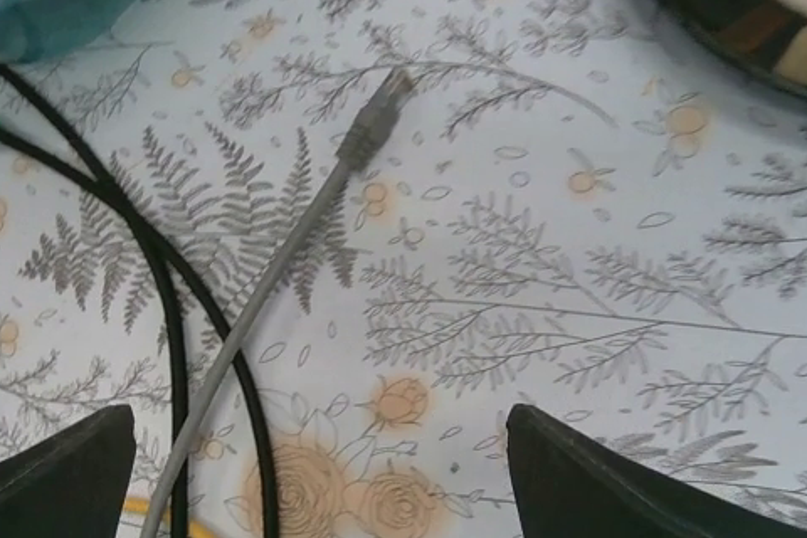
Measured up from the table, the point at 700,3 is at 2.4 cm.
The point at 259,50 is 0.0 cm above the table.
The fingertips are 10.8 cm off the table.
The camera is 25.3 cm above the table.
